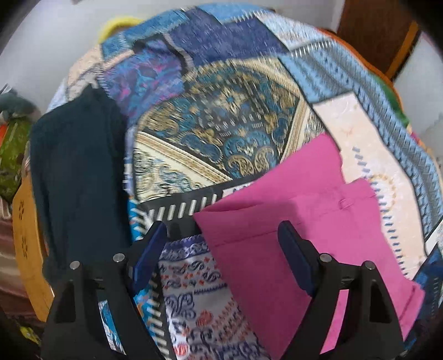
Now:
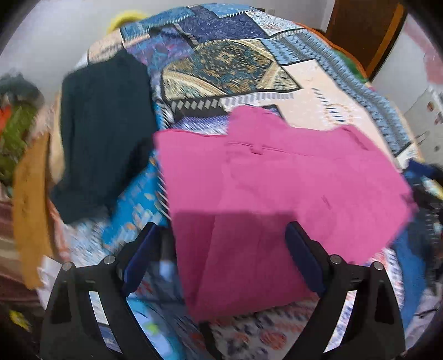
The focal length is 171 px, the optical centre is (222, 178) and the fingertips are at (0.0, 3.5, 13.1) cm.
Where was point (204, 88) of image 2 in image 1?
[196, 172]
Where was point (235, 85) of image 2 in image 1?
[246, 159]
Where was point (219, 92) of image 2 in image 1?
[220, 176]
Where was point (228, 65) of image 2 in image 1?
[235, 116]
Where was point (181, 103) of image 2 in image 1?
[162, 210]
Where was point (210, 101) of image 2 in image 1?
[207, 199]
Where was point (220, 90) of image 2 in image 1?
[222, 172]
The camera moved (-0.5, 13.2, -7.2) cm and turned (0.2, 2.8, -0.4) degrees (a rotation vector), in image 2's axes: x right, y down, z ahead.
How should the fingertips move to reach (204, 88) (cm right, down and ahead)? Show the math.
Same point in image 1: (196, 172)
Lens distortion: too large to triangulate
Depth: about 23.3 cm
Right of the camera: about -2.7 cm
Down from the camera: about -13.7 cm
From the fingertips = (right, down, depth) - fingertips = (-2.7, -13.7, 23.3) - (0.0, 3.5, 13.1) = (-2.7, -17.2, 10.2) cm
Between the fingers? no
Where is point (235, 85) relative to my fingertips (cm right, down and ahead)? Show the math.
Same point in image 1: (246, 159)
Lens distortion: too large to triangulate
Depth: about 24.5 cm
Right of the camera: about 2.2 cm
Down from the camera: about -14.9 cm
From the fingertips = (right, down, depth) - fingertips = (2.2, -14.9, 24.5) - (0.0, 3.5, 13.1) = (2.2, -18.4, 11.4) cm
Between the fingers? no
